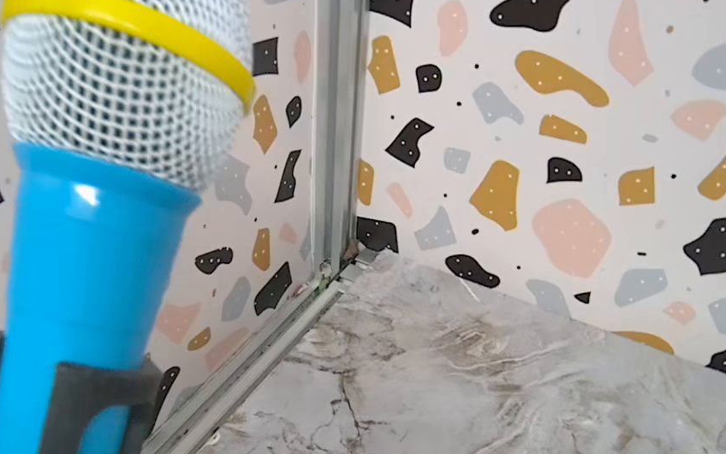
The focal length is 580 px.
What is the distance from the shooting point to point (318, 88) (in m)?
0.492

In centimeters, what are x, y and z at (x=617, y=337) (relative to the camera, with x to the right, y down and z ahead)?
(19.6, 8.4, 46.7)

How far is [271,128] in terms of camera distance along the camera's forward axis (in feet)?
1.495

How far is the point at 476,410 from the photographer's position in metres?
0.393

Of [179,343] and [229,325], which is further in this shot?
[229,325]

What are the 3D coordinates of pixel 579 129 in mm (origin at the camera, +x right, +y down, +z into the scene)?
(151, -61, 445)

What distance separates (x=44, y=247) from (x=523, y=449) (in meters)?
0.338

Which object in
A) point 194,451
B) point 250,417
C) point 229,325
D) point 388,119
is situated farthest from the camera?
point 388,119

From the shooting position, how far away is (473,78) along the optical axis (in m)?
0.465

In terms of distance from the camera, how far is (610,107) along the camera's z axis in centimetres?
43.1

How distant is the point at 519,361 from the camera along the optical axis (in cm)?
43.7

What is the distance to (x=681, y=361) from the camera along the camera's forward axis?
0.450m

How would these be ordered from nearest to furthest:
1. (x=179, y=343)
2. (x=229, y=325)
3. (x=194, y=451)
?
(x=194, y=451) → (x=179, y=343) → (x=229, y=325)

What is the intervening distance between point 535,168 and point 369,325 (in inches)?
6.72

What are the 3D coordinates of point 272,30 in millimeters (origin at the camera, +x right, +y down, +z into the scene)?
(-68, -128, 427)

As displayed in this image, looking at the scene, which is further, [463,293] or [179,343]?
[463,293]

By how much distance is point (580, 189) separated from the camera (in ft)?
1.515

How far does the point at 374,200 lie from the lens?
21.81 inches

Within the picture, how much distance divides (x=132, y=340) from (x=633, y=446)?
0.364 m

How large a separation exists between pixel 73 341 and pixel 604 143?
411 millimetres

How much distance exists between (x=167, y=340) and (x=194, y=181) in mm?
322

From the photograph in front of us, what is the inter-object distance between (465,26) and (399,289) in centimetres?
19.6

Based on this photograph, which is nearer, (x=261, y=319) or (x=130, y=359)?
(x=130, y=359)
